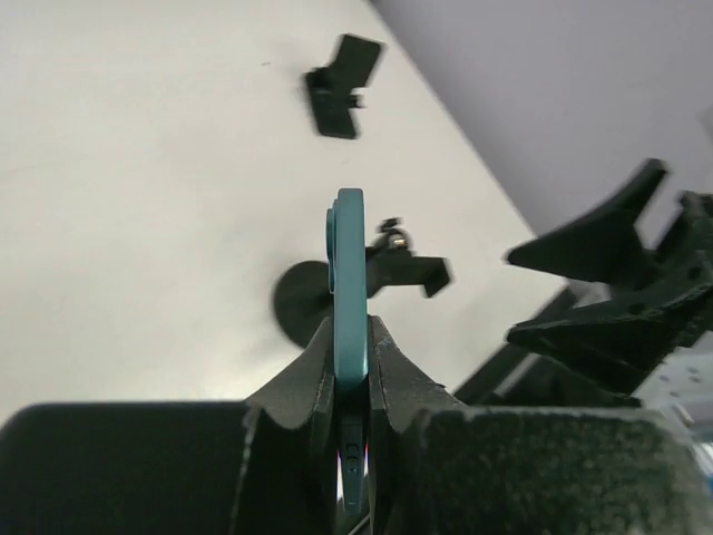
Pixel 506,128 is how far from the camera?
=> About 79.5cm from the camera.
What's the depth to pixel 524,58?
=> 72.5cm.
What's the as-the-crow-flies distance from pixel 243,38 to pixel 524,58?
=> approx 45.5cm
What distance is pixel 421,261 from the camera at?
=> Pixel 421,261 sits about 36.4cm away.
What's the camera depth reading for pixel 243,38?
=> I'd estimate 63.4cm.
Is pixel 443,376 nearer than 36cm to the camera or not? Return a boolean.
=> false
